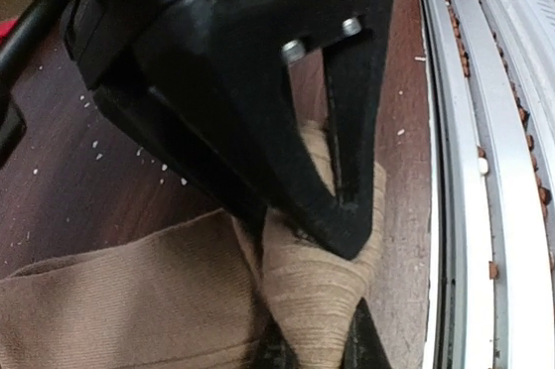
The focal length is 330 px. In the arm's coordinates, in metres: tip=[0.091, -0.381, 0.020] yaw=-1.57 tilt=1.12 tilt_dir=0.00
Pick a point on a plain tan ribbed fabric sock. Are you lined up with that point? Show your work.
Plain tan ribbed fabric sock: pixel (170, 300)
Spot straight below the gripper: (320, 312)
Error right in the image ≈ -0.053 m
Error up in the image ≈ 0.002 m
Image right, in the arm's axes = (cos(yaw), sin(yaw)) = (cos(-1.57), sin(-1.57)) = (0.001, -1.000)
Image up, in the arm's axes = (-sin(yaw), cos(yaw)) = (1.000, 0.001)
Move = error right * image right + error up * image up = -0.053 * (0.001, -1.000) + 0.002 * (1.000, 0.001) = (0.002, 0.053) m
Target = tip + move = (0.091, -0.381) + (0.002, 0.053) = (0.093, -0.328) m
Distance to move = sqrt(0.002^2 + 0.053^2) = 0.053 m
Lined up (within 0.02 m)? 0.053 >= 0.02, so no
